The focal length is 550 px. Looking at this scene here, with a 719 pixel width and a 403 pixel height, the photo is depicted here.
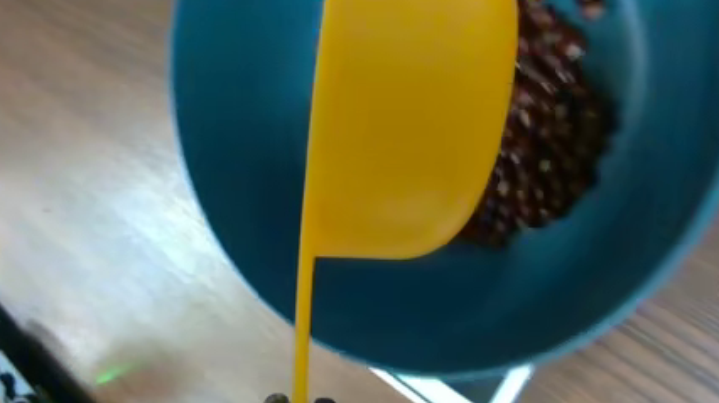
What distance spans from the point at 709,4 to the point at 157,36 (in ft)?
0.995

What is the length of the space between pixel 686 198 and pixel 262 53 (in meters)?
0.153

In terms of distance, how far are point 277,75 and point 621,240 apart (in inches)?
5.51

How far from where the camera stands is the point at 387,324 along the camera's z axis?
7.38 inches

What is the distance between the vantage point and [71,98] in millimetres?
410

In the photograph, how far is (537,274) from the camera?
0.191m

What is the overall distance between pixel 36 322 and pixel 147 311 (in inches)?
7.82

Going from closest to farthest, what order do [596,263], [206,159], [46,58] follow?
[596,263] < [206,159] < [46,58]

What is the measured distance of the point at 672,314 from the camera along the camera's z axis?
21.8 centimetres

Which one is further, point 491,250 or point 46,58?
point 46,58

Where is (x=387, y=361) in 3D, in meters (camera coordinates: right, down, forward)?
(0.008, 0.049, 0.168)

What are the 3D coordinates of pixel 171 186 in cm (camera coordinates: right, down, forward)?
(-12.9, -1.0, 36.4)

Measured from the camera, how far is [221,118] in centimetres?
21.0

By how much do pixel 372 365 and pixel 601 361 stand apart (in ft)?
0.385

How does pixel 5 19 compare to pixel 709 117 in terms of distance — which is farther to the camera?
pixel 5 19

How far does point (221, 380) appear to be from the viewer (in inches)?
14.59

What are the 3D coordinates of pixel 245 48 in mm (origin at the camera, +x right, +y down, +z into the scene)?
(-45, -60, 212)

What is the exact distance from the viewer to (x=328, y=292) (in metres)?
0.198

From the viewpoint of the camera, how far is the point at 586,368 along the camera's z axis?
0.780 ft

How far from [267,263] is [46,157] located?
344 millimetres

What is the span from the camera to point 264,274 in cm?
19.6

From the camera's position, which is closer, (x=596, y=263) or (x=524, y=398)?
(x=596, y=263)

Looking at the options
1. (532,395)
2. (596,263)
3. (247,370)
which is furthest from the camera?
(247,370)
